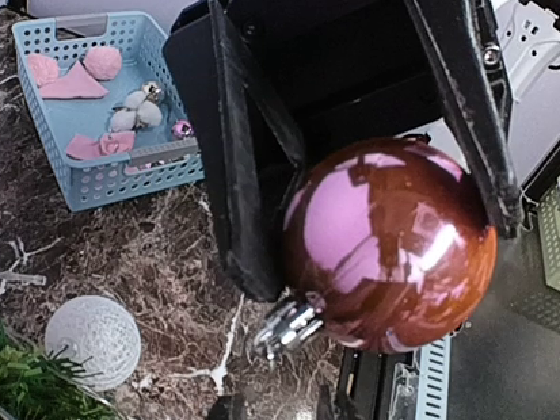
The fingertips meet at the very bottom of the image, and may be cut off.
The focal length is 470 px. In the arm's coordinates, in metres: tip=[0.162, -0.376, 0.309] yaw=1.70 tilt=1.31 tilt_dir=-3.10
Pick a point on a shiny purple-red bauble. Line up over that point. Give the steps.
Shiny purple-red bauble: at (389, 237)
Where the gripper would land: below the image
Error right in the image: about 0.008 m
Error up in the image: about 0.019 m
Image right, in the arm's axes = (cos(yaw), sin(yaw)) = (cos(1.70), sin(1.70)) = (-0.129, 0.992)
Image up, in the arm's axes = (-sin(yaw), cos(yaw)) = (-0.992, -0.129)
Move = error right * image right + error up * image up = 0.008 * (-0.129, 0.992) + 0.019 * (-0.992, -0.129) = (-0.020, 0.005) m
Target = tip + move = (0.162, -0.376) + (-0.020, 0.005) = (0.142, -0.371) m
Distance to move = sqrt((-0.020)^2 + 0.005^2) = 0.021 m
Lined up before the move (within 0.02 m)? 0.021 >= 0.02, so no
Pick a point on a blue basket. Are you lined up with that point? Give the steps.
Blue basket: at (101, 182)
Where the gripper would land: below the image
Error right in the image: about -0.107 m
Error up in the image: about 0.298 m
Image right, in the arm's axes = (cos(yaw), sin(yaw)) = (cos(1.70), sin(1.70)) = (-0.129, 0.992)
Image up, in the arm's axes = (-sin(yaw), cos(yaw)) = (-0.992, -0.129)
Move = error right * image right + error up * image up = -0.107 * (-0.129, 0.992) + 0.298 * (-0.992, -0.129) = (-0.282, -0.145) m
Target = tip + move = (0.162, -0.376) + (-0.282, -0.145) = (-0.120, -0.521) m
Distance to move = sqrt((-0.282)^2 + (-0.145)^2) = 0.317 m
Lined up (within 0.02 m)? 0.317 >= 0.02, so no
